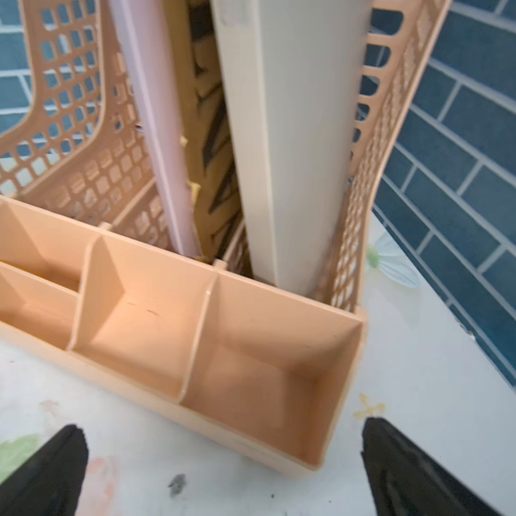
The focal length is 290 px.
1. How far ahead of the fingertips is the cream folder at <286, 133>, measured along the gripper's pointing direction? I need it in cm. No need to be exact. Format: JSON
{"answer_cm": 8}
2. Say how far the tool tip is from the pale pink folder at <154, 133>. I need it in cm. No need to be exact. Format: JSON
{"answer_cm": 12}
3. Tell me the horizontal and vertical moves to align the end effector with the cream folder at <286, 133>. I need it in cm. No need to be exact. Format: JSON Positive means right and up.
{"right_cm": 3, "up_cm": 8}
